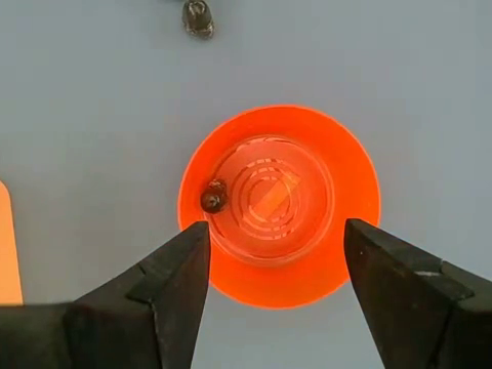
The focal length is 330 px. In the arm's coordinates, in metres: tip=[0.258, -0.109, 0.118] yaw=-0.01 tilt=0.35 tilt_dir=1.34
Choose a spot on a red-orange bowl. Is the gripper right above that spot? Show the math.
Red-orange bowl: pixel (276, 205)
Going straight down, the gripper lands at: (246, 207)
Error right in the image ≈ 0.021 m
Error up in the image ≈ 0.002 m
Image right, in the arm's axes = (cos(yaw), sin(yaw)) = (cos(-0.01), sin(-0.01)) = (1.000, -0.010)
Image up, in the arm's axes = (-sin(yaw), cos(yaw)) = (0.010, 1.000)
Move = error right · image right + error up · image up = 0.021 · (1.000, -0.010) + 0.002 · (0.010, 1.000) = (0.021, 0.002) m
Target = tip + move = (0.258, -0.109) + (0.021, 0.002) = (0.279, -0.107) m
Length of the move = √(0.021² + 0.002²) = 0.021 m
Lined up (within 0.02 m)? 0.021 ≥ 0.02, so no
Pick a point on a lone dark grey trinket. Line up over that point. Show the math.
Lone dark grey trinket: pixel (197, 16)
Going straight down, the gripper lands at: (246, 207)
Error right in the image ≈ -0.032 m
Error up in the image ≈ 0.121 m
Image right, in the arm's axes = (cos(yaw), sin(yaw)) = (cos(-0.01), sin(-0.01)) = (1.000, -0.010)
Image up, in the arm's axes = (-sin(yaw), cos(yaw)) = (0.010, 1.000)
Move = error right · image right + error up · image up = -0.032 · (1.000, -0.010) + 0.121 · (0.010, 1.000) = (-0.031, 0.121) m
Target = tip + move = (0.258, -0.109) + (-0.031, 0.121) = (0.227, 0.012) m
Length of the move = √((-0.031)² + 0.121²) = 0.125 m
Lined up to begin with (within 0.02 m)? 0.125 ≥ 0.02, so no
